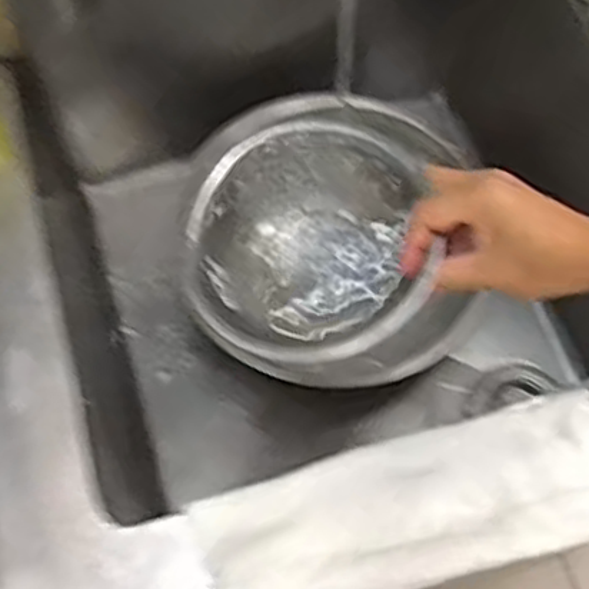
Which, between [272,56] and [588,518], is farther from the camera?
[272,56]

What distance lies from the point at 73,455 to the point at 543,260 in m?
0.353

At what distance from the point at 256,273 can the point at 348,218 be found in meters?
0.076

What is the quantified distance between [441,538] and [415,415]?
0.423m

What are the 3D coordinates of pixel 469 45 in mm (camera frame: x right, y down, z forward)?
(220, -313, 1086)

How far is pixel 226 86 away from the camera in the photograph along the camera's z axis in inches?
42.51

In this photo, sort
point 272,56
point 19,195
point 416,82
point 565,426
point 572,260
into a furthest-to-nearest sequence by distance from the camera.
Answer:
point 416,82 > point 272,56 > point 19,195 > point 565,426 > point 572,260

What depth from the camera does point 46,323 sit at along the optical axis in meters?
0.684

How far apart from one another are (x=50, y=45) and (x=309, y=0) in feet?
1.032

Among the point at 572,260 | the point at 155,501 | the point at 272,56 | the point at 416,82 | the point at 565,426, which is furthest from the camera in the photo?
the point at 416,82

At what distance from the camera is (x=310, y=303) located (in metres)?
0.611

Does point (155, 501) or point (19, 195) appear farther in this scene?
point (155, 501)

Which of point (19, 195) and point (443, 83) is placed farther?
point (443, 83)

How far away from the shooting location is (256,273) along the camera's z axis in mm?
634

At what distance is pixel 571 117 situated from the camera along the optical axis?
3.649 feet

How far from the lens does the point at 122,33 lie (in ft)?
3.433

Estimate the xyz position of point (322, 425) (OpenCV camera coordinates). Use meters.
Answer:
(0.033, 0.148, 1.020)

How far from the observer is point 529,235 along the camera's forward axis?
0.545 m

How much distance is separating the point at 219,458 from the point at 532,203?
559mm

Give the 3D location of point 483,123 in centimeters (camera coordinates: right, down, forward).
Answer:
(25.5, -23.0, 117.0)

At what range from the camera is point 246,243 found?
0.637 metres

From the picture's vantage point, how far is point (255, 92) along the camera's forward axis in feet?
3.542

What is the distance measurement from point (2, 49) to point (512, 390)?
2.083ft
